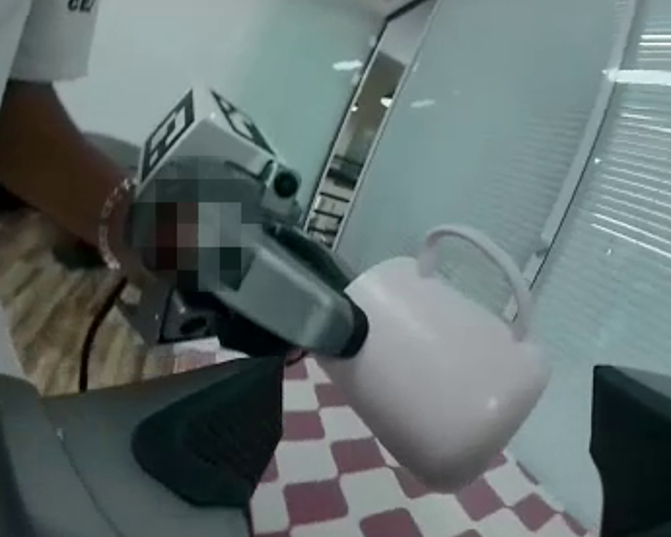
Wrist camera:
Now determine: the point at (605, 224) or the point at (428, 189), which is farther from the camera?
point at (428, 189)

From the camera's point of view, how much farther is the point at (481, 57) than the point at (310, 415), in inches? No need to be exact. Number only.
10

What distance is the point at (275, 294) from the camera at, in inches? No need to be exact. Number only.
5

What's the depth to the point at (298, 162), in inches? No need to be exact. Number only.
91

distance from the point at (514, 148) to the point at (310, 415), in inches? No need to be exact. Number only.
31

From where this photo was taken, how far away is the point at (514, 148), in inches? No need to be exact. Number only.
25

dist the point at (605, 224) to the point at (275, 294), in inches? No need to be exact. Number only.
24

